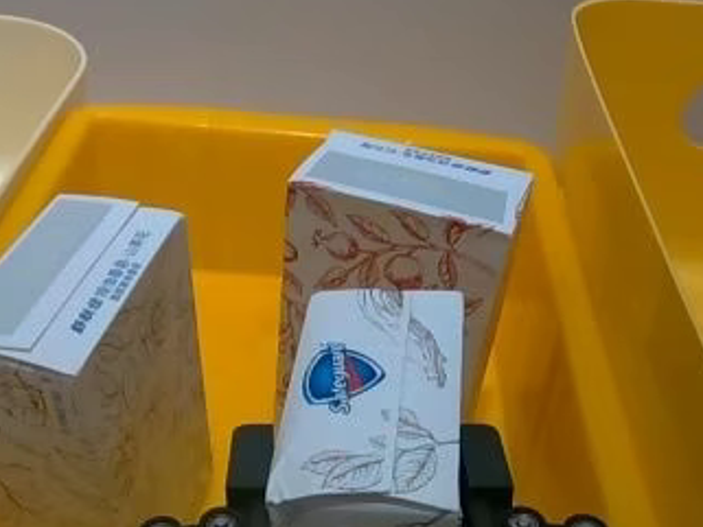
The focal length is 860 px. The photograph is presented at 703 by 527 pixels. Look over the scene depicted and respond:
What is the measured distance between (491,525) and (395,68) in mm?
298

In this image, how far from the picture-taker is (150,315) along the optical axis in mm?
200

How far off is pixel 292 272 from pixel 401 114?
20.1 cm

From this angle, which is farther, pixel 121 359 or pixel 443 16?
pixel 443 16

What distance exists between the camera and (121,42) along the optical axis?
0.415m

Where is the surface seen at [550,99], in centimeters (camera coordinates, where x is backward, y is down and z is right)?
(-42.0, -7.9, 9.5)

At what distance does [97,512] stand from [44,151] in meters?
0.150

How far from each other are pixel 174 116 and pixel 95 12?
118 mm

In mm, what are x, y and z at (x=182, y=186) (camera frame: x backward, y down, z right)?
(-335, -30, -66)

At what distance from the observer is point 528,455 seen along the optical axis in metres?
0.268

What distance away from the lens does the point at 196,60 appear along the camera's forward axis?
0.419 meters

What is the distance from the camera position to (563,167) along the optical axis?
30.0cm

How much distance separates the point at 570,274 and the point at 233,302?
14.0 cm

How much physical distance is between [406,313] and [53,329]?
0.239 feet

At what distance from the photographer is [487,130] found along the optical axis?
0.431 meters

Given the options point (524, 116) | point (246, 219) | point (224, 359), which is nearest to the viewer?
point (224, 359)

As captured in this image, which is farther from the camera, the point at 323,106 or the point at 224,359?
the point at 323,106

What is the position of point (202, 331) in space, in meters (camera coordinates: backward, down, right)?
(-0.330, 0.026, -0.057)

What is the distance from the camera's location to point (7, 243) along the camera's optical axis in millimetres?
249

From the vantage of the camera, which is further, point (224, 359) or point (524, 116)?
point (524, 116)

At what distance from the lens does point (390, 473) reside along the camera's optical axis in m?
0.155

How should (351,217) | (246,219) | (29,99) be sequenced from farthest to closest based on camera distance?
1. (29,99)
2. (246,219)
3. (351,217)

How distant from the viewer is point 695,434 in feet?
0.549
